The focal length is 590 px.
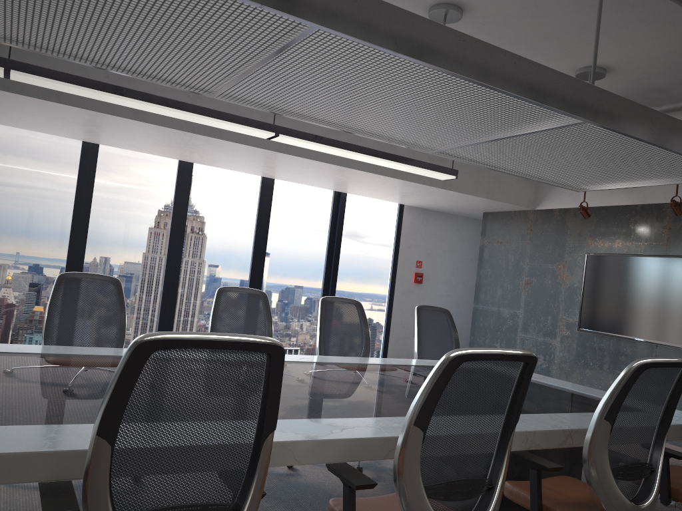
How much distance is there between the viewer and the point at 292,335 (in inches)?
333

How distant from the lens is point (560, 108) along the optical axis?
2.99m

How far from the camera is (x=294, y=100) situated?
341 centimetres

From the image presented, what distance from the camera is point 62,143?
272 inches

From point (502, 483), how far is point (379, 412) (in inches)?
27.8

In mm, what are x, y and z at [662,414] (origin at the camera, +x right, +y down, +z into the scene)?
(1400, 692, 2573)

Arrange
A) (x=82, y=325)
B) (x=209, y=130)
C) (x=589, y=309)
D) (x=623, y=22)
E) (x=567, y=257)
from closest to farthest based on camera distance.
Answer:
(x=82, y=325), (x=623, y=22), (x=209, y=130), (x=589, y=309), (x=567, y=257)

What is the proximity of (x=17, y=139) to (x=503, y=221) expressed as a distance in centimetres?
634

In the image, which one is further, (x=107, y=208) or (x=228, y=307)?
(x=107, y=208)

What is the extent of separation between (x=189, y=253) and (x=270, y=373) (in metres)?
6.40

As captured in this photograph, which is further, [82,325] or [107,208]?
[107,208]

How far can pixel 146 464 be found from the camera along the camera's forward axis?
1.53m

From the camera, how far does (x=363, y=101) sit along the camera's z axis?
3.28 meters

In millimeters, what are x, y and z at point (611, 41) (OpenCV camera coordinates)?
(2065, -1634, 4506)

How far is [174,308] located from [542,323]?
188 inches

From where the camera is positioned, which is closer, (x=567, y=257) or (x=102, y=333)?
(x=102, y=333)

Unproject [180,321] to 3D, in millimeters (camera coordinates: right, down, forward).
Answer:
(-2083, 858, 7648)

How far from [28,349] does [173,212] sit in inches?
179

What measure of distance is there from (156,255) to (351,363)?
4252 mm

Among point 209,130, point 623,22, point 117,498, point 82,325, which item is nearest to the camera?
point 117,498

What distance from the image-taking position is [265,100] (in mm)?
3481

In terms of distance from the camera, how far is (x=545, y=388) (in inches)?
154

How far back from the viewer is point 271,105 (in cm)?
358
